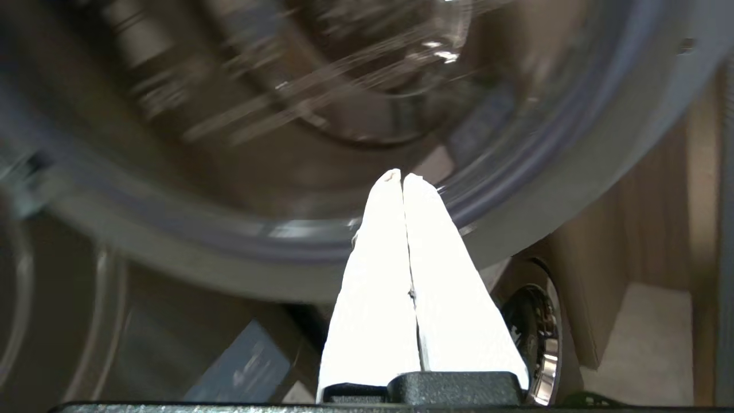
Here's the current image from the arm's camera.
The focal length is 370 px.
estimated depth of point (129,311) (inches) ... 15.2
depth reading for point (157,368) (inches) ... 15.7
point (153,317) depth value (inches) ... 15.7
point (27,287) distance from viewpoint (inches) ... 13.3
